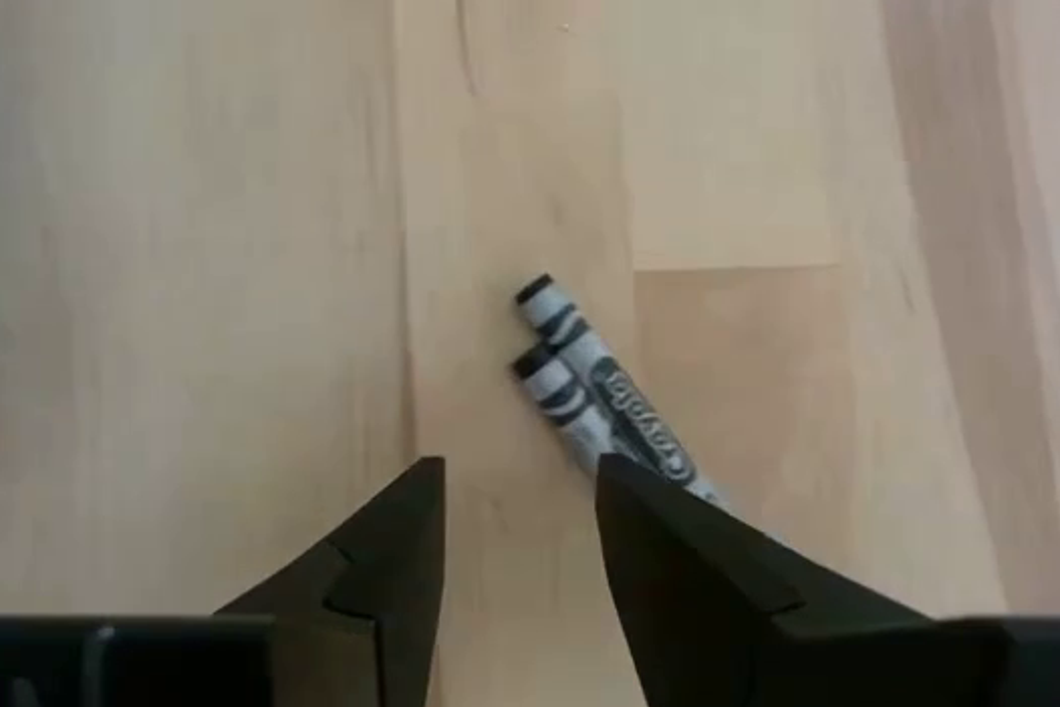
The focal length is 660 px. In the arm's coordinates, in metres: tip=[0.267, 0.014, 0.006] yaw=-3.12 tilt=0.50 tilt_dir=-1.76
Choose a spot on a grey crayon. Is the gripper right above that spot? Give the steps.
Grey crayon: at (549, 311)
Where the gripper would land: (512, 475)
Offset right in the picture ≈ 0.007 m
Offset up in the picture ≈ 0.031 m
Picture right, in the arm's axes = (cos(yaw), sin(yaw)) = (cos(-3.12), sin(-3.12)) = (-1.000, -0.022)
Picture up, in the arm's axes = (-sin(yaw), cos(yaw)) = (0.022, -1.000)
Move = offset right × picture right + offset up × picture up = 0.007 × (-1.000, -0.022) + 0.031 × (0.022, -1.000) = (-0.006, -0.031) m
Goal = tip + move = (0.267, 0.014) + (-0.006, -0.031) = (0.261, -0.017) m
Distance to move = √((-0.006)² + (-0.031)²) = 0.032 m
Lined up (within 0.02 m)? 0.032 ≥ 0.02, so no
